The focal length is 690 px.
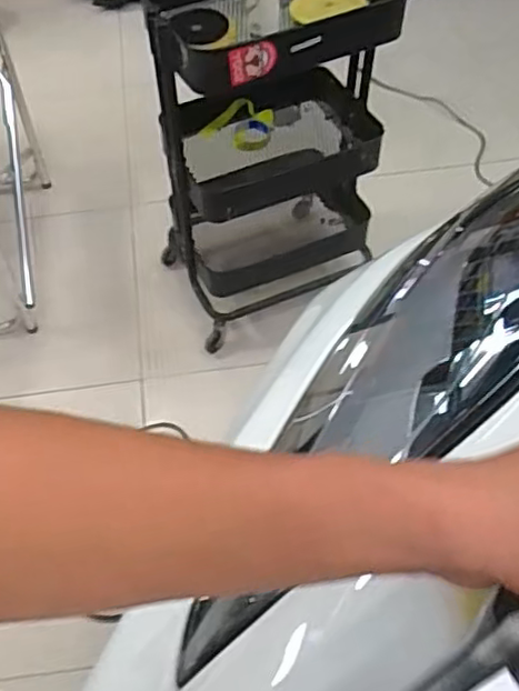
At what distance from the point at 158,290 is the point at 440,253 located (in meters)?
1.35

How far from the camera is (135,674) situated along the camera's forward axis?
485mm

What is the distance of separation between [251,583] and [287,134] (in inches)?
55.80

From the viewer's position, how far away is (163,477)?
26.8cm

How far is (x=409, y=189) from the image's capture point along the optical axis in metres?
2.07

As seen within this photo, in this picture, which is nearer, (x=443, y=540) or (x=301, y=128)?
(x=443, y=540)

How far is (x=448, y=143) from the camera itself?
6.919 ft

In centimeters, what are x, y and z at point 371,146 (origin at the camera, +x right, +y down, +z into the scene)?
(22.2, -39.8, 138.1)

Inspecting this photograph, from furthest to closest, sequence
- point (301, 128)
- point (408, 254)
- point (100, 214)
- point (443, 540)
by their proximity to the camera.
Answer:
point (100, 214) > point (301, 128) > point (408, 254) > point (443, 540)

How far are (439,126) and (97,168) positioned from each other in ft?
3.43

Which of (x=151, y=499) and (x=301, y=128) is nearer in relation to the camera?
(x=151, y=499)

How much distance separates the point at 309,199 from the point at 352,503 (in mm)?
1725

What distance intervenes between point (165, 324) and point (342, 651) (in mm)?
1554

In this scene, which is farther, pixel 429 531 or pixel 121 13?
pixel 121 13

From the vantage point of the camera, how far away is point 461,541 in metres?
0.26

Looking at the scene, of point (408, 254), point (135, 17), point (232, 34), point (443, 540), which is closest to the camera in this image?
point (443, 540)

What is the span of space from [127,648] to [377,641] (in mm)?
186

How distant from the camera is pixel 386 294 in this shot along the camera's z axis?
26.54 inches

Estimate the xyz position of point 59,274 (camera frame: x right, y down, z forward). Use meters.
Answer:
(-0.601, -0.213, 2.033)

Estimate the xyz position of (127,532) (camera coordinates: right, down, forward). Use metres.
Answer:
(-0.049, 0.069, 0.261)

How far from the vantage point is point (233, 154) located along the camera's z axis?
1589 millimetres

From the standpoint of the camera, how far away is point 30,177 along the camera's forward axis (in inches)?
76.81

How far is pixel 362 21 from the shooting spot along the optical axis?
1.14 meters
